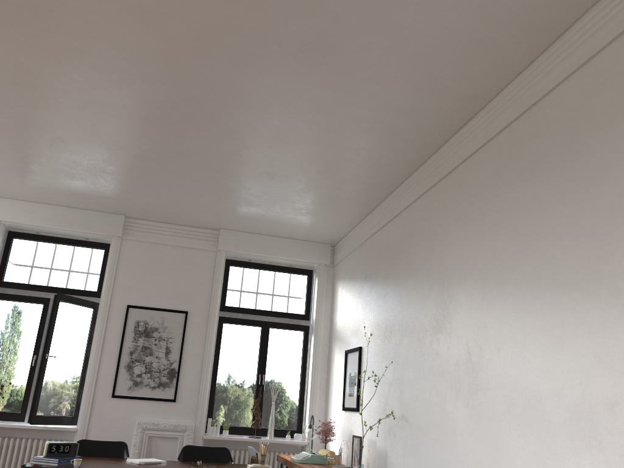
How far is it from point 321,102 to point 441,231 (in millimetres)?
1696

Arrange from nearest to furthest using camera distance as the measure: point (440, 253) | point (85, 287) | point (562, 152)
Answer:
point (562, 152), point (440, 253), point (85, 287)

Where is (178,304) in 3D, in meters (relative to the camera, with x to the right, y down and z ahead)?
(-2.02, 0.89, 8.18)

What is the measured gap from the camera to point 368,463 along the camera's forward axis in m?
6.28

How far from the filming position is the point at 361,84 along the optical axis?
4515 millimetres

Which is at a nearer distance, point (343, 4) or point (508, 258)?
point (343, 4)

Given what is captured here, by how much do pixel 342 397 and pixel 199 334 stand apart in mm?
2339

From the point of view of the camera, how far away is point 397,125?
16.8 ft

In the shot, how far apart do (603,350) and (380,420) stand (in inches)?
117

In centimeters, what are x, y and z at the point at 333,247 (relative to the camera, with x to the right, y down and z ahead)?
(35, 3, 901)

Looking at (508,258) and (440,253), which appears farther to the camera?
(440,253)

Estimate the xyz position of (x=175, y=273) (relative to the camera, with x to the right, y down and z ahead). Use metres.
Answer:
(-2.10, 0.42, 8.29)

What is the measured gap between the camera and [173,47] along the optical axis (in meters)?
4.21

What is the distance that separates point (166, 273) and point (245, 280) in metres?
1.27

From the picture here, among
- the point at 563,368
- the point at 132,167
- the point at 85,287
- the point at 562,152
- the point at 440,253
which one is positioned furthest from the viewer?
the point at 85,287

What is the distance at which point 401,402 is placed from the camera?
5617 mm

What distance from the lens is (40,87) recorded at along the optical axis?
4906 mm

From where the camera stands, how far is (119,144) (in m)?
5.90

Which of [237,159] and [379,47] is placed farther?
[237,159]

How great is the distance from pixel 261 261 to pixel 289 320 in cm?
107

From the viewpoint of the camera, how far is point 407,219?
6132 mm

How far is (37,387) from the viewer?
7154mm

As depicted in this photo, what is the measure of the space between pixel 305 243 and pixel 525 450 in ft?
18.4
